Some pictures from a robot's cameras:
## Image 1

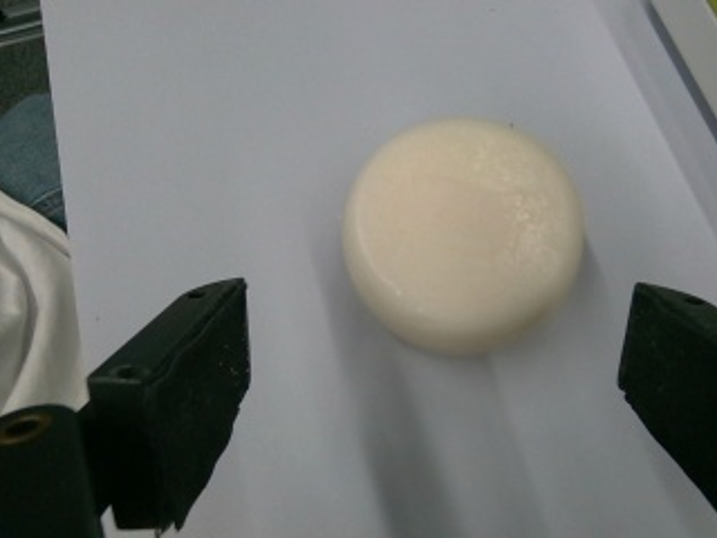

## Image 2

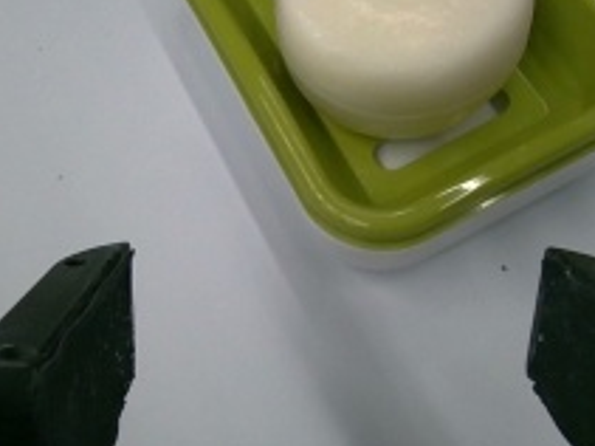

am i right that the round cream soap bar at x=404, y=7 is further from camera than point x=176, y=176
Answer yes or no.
No.
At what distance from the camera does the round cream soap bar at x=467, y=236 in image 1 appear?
0.119 meters.
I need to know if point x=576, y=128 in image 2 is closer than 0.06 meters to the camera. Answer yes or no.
No.
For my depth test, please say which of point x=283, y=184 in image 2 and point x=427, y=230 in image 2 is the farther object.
Point x=283, y=184 in image 2.
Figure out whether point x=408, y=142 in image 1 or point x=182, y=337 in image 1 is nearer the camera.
Point x=182, y=337 in image 1.
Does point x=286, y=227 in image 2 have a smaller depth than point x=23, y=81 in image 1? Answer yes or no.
Yes.
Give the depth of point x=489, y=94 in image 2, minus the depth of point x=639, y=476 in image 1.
0.026 meters.
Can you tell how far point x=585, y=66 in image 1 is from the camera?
0.174 meters.
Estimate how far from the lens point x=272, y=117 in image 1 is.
0.180 meters.
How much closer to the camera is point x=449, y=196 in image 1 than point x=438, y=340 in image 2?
0.042 meters.
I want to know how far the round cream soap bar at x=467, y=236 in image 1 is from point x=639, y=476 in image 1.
0.086 meters.
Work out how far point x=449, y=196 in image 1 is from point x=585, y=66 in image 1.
0.096 meters.
